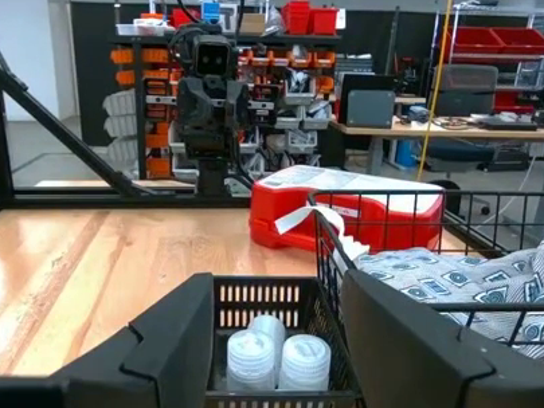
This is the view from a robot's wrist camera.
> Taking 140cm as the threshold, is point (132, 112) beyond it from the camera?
yes
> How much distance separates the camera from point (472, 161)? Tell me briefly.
About 298.5cm from the camera.
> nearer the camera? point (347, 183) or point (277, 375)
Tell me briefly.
Point (277, 375), by the look of it.
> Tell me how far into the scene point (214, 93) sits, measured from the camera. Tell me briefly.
58.9cm, roughly.
